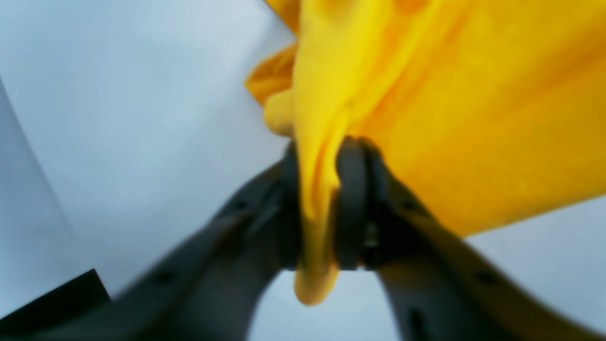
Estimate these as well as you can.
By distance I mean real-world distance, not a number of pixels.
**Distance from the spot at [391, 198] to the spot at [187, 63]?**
It's about 208 millimeters.

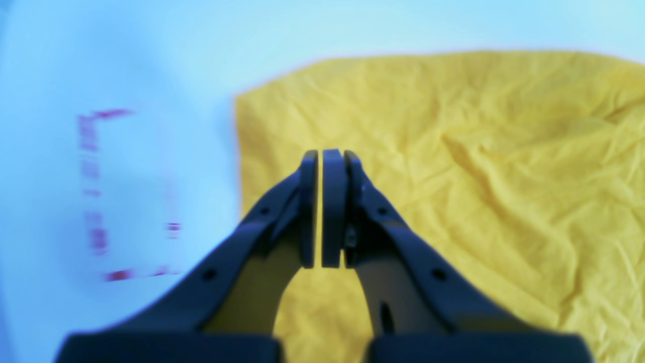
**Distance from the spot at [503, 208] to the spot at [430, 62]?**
It's about 130 millimeters.

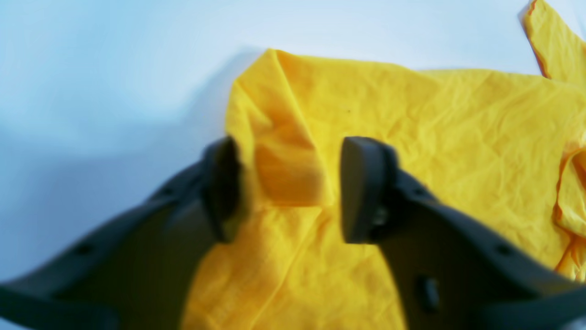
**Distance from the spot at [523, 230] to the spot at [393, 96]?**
It's about 165 millimeters.

